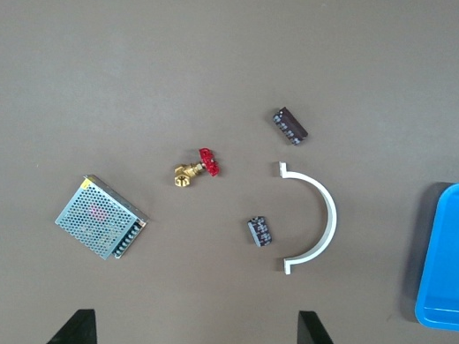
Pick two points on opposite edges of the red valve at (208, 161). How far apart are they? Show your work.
Real span ≈ 4.9 cm
Opposite edges: (202, 148), (215, 175)
Apparent span = sqrt((215 - 202)^2 + (175 - 148)^2) = 30 px
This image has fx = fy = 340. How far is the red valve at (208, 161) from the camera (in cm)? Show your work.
Depth = focal length * real span / apparent span = 340 * 4.9 / 30 = 55.5 cm
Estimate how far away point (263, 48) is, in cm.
56.7
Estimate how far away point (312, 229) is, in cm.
61.5
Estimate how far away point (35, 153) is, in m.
0.60
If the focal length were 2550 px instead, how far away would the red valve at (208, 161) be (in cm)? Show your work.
Depth = focal length * real span / apparent span = 2550 * 4.9 / 30 = 416.5 cm
